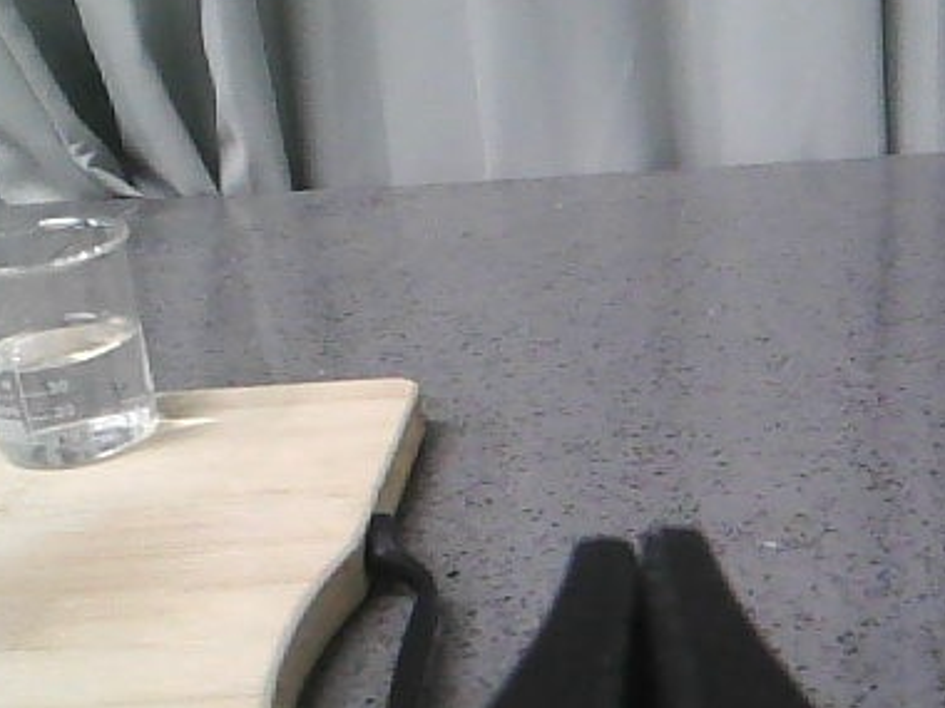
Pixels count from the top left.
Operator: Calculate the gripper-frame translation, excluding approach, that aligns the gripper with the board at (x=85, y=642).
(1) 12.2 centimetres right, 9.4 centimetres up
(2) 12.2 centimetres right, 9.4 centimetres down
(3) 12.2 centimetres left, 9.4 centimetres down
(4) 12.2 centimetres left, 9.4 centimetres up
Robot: 3
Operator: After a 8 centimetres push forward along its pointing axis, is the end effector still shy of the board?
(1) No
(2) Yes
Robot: 2
